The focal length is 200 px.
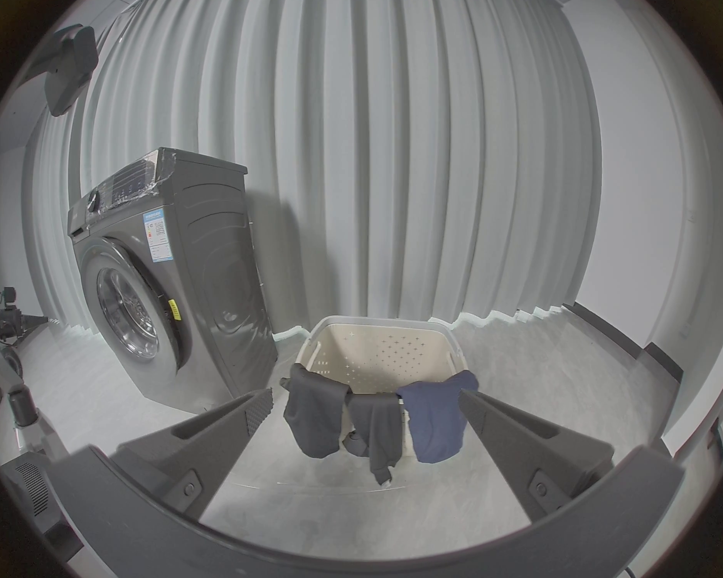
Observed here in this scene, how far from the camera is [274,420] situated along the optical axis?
60.3 centimetres

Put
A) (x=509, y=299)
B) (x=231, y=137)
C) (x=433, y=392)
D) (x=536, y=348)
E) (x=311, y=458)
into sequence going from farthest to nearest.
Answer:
(x=509, y=299) → (x=536, y=348) → (x=231, y=137) → (x=311, y=458) → (x=433, y=392)

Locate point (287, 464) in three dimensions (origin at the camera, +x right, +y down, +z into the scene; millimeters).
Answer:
(-223, 531, 461)

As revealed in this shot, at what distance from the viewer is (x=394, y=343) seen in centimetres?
60.4

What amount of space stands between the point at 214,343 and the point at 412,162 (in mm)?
1031

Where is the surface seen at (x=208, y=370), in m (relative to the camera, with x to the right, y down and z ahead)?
(-0.424, 0.224, 0.448)

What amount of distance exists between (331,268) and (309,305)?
218 millimetres

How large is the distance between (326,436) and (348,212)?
806 mm

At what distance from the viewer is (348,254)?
92.4 centimetres

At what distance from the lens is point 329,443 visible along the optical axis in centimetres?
38.5

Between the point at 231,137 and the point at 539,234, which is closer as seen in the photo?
the point at 231,137

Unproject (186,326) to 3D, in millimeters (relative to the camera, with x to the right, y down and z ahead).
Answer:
(-429, 91, 389)

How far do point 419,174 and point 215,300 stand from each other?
3.076ft

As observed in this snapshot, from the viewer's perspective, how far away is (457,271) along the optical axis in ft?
3.308

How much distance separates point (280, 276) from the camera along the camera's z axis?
3.162 feet

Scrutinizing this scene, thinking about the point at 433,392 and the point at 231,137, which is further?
the point at 231,137

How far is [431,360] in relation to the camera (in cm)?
58.5

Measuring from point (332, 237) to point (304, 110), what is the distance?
23.03 inches

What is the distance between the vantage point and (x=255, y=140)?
26.65 inches

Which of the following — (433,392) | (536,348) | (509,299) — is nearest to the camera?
(433,392)

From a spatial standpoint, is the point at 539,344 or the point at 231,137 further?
the point at 539,344

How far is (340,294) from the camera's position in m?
1.040

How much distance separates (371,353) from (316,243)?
0.567m
